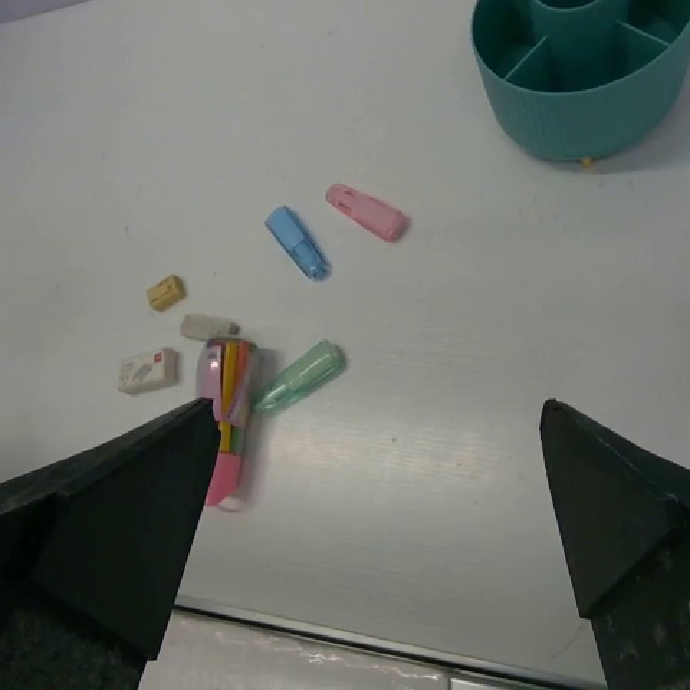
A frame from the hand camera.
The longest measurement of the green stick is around 87mm.
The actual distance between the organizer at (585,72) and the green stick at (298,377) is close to 310mm.
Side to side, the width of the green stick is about 28mm.
